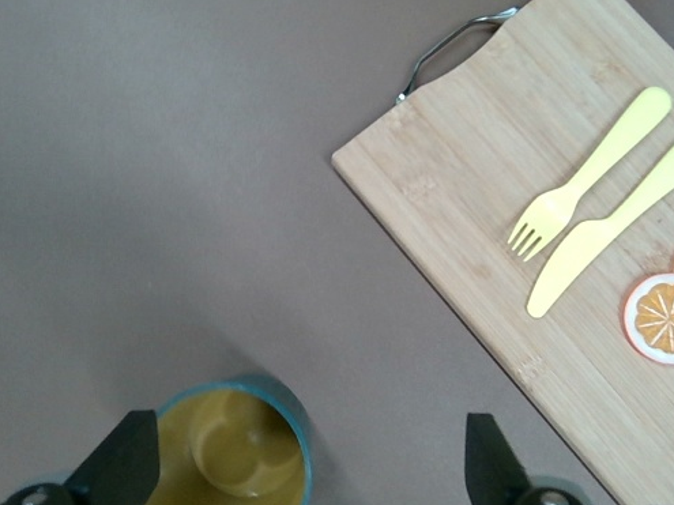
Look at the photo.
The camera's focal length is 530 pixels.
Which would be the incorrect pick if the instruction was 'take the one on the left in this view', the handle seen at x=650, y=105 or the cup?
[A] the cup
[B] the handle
B

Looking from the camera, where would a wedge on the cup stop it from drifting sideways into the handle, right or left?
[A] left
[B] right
B

